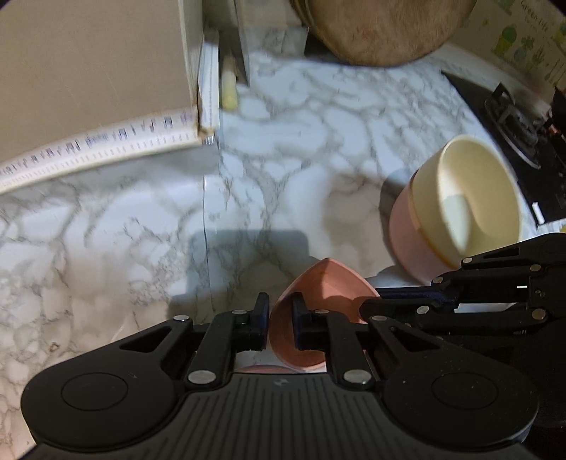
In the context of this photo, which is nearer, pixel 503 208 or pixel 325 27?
pixel 503 208

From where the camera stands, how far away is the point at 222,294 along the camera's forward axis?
0.667 feet

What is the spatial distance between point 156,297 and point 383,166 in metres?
0.267

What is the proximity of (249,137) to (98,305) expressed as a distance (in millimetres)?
226

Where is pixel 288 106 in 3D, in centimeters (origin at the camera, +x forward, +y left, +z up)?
(30.3, -1.0, 16.1)

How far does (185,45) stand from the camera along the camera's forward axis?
0.431 ft

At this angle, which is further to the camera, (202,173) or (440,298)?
(202,173)

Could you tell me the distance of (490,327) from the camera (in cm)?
8.3

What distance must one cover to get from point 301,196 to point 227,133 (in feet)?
0.361

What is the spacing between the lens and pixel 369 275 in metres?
0.224

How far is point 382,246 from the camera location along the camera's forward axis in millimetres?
237

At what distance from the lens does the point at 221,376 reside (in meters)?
0.062

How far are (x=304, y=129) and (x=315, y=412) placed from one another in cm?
28.9

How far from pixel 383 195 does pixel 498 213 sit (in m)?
0.125

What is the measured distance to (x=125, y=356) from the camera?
62 millimetres

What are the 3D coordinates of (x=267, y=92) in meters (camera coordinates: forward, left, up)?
(0.312, 0.017, 0.188)

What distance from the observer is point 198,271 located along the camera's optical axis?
0.683 feet

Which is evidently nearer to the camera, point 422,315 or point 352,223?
point 422,315

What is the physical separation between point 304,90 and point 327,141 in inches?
3.93

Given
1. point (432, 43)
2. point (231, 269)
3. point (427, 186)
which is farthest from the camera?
point (432, 43)

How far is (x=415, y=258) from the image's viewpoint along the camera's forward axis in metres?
0.197

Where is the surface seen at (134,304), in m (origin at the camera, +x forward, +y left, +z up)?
(0.190, 0.120, -0.056)

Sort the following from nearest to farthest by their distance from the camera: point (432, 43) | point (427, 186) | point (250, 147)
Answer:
point (427, 186) → point (250, 147) → point (432, 43)
